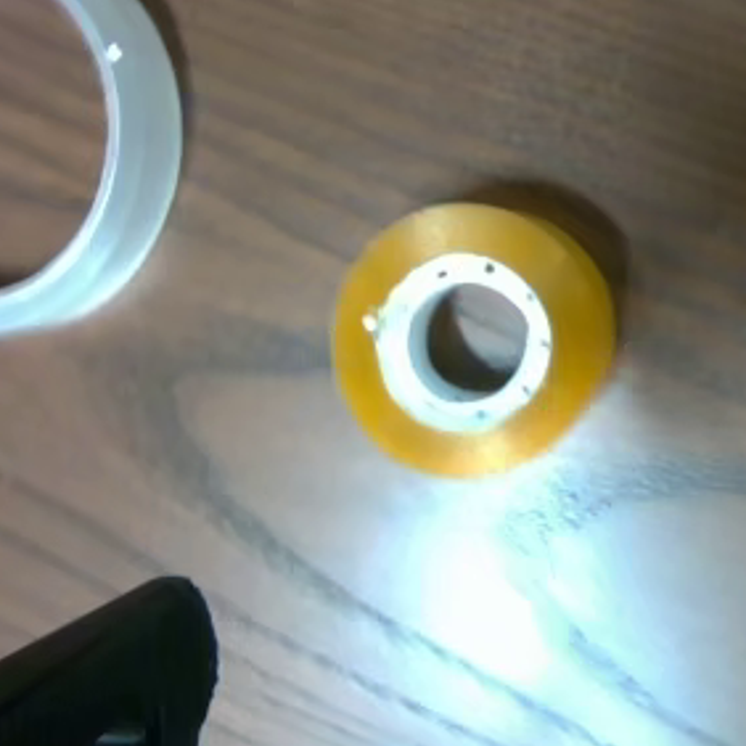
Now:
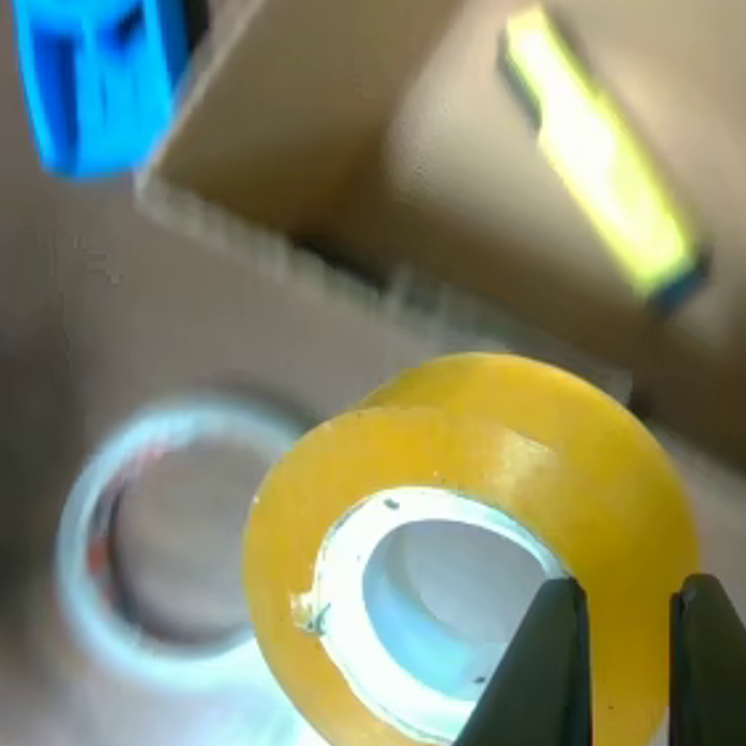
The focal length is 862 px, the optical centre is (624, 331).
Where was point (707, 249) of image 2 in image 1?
out of view
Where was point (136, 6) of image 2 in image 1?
out of view
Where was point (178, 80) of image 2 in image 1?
out of view
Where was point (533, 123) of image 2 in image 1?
out of view
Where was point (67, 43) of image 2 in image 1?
out of view
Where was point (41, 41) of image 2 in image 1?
out of view
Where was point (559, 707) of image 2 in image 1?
on the gripper
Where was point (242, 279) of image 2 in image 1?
out of view
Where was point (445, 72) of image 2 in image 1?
out of view
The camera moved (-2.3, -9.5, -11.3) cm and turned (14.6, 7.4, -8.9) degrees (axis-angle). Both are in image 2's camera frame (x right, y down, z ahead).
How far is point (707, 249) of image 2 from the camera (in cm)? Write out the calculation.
Match in image 1: out of view, so can't triangulate
Estimated depth ≈ 31.5 cm
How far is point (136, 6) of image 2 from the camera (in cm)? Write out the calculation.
Match in image 1: out of view, so can't triangulate
Estimated depth ≈ 31.0 cm
